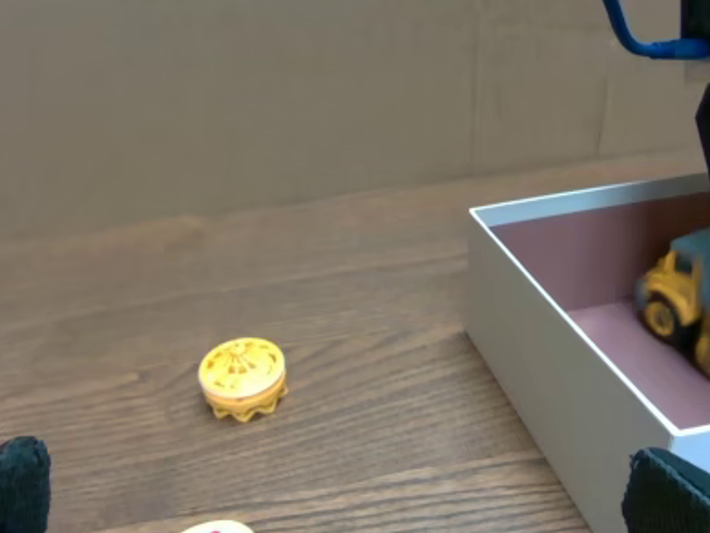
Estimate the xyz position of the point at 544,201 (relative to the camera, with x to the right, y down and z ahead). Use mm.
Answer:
(115, -39, 362)

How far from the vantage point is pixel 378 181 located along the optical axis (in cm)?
61.7

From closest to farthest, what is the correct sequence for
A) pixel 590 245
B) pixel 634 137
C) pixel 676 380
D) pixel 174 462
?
pixel 174 462 → pixel 676 380 → pixel 590 245 → pixel 634 137

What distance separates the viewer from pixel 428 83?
0.576m

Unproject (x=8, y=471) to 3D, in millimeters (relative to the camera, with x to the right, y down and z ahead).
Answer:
(-49, 29, 83)

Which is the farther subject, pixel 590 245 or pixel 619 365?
pixel 590 245

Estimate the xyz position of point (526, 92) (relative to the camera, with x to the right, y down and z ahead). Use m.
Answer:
(0.173, -0.176, 0.599)

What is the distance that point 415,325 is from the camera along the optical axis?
1.350 ft

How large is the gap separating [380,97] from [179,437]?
1.228 ft

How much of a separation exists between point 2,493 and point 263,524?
0.727 feet

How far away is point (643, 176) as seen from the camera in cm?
60.3

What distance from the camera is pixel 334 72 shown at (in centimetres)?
55.4

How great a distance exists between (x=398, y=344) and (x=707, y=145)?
8.26 inches

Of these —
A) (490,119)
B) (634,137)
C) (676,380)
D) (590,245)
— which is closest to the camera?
(676,380)

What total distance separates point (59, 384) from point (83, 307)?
94 mm

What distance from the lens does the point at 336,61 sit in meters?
0.549

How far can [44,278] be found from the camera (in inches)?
20.01

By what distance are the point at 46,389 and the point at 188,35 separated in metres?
0.318

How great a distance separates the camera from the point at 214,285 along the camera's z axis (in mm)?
476

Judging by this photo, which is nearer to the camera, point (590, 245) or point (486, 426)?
point (486, 426)

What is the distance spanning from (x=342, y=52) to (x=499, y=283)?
314mm

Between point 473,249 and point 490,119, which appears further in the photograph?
point 490,119

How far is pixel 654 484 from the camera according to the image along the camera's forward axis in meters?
0.089
